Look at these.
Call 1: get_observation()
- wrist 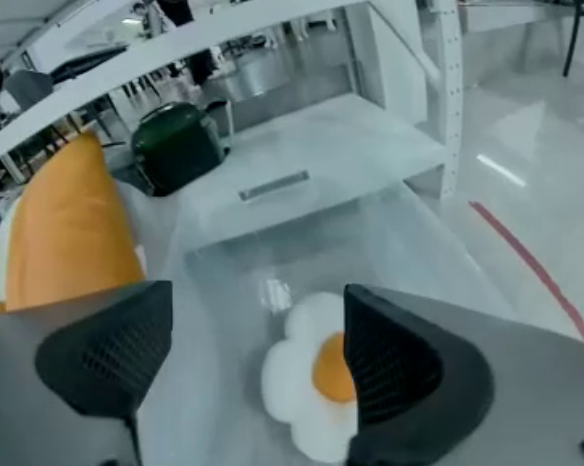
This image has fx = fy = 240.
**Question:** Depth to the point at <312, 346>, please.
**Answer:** 0.491 metres

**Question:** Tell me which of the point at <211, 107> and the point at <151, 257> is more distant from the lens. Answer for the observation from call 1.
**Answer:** the point at <211, 107>

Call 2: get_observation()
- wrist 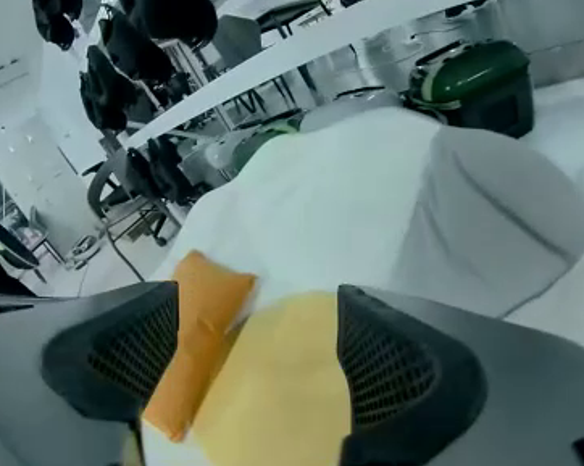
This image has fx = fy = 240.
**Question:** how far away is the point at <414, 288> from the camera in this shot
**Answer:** 0.381 metres

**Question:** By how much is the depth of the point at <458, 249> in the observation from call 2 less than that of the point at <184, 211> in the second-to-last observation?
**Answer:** 0.375 metres

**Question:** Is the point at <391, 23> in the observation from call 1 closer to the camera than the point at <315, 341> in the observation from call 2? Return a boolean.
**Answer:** false

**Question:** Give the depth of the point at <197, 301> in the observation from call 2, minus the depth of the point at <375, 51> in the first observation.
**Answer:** -0.277 metres

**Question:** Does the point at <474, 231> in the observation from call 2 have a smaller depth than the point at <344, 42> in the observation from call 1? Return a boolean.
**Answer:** true

